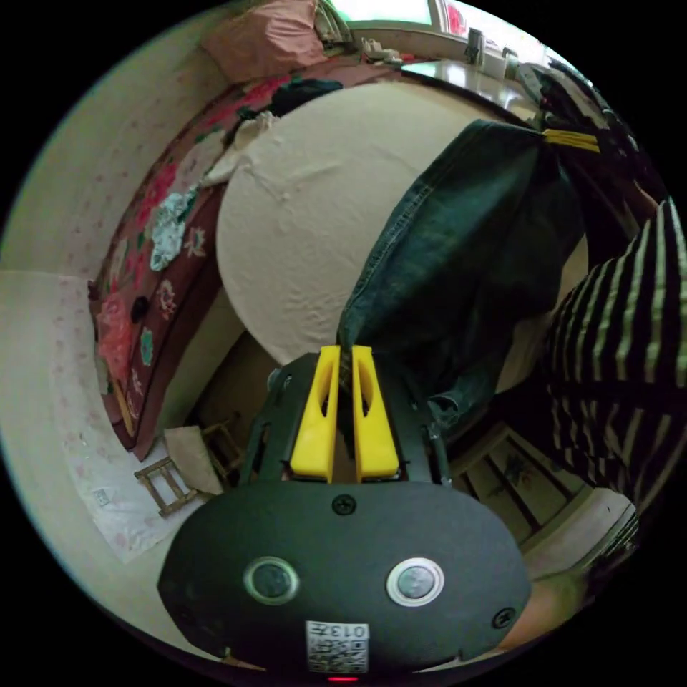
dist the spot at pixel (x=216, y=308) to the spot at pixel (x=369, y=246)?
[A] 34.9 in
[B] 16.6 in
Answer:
[A] 34.9 in
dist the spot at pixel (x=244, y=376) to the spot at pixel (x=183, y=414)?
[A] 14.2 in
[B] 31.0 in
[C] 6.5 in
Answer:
[B] 31.0 in
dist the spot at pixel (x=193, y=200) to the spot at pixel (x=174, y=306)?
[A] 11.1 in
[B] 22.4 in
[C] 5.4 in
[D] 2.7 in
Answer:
[B] 22.4 in
